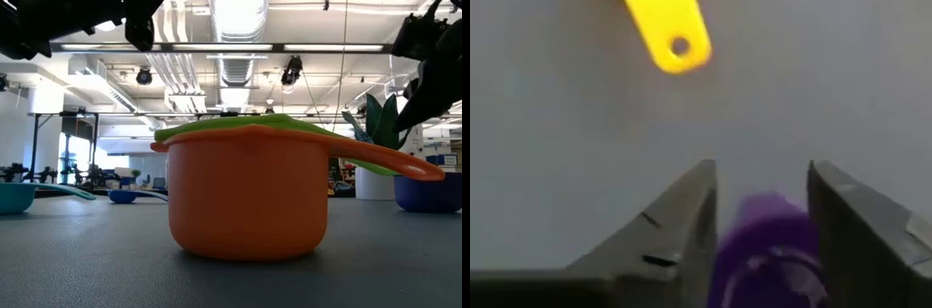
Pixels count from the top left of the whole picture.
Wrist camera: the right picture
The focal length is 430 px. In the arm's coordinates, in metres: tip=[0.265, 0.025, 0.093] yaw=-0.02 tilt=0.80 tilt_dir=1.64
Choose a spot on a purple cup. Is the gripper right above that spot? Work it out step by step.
Purple cup: at (766, 269)
Spot straight below the gripper: (773, 247)
Offset right in the image ≈ -0.004 m
Offset up in the image ≈ -0.011 m
Image right, in the arm's axes = (cos(yaw), sin(yaw)) = (cos(-0.02), sin(-0.02)) = (1.000, -0.020)
Image up, in the arm's axes = (-sin(yaw), cos(yaw)) = (0.020, 1.000)
Move = offset right × image right + offset up × image up = -0.004 × (1.000, -0.020) + (-0.011) × (0.020, 1.000) = (-0.004, -0.011) m
Goal = tip + move = (0.265, 0.025) + (-0.004, -0.011) = (0.261, 0.014) m
Distance to move = √((-0.004)² + (-0.011)²) = 0.012 m
Lined up (within 0.02 m)? 0.012 < 0.02, so yes
